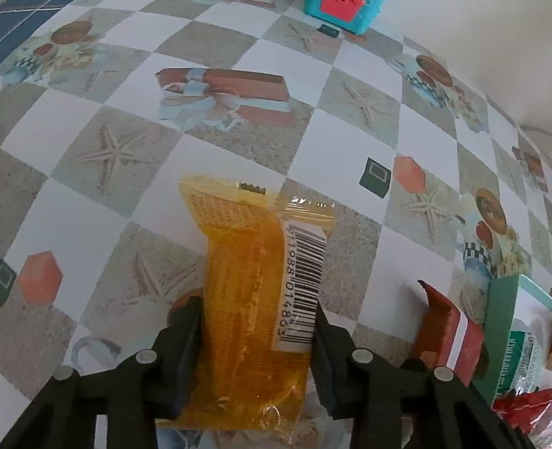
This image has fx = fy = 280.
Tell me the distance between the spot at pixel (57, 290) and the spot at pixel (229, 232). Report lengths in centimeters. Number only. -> 10.2
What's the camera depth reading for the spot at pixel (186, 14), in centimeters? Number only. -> 20.0
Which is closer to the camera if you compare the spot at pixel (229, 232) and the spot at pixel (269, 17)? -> spot at pixel (229, 232)
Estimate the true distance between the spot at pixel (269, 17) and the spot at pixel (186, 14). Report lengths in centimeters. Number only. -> 7.9
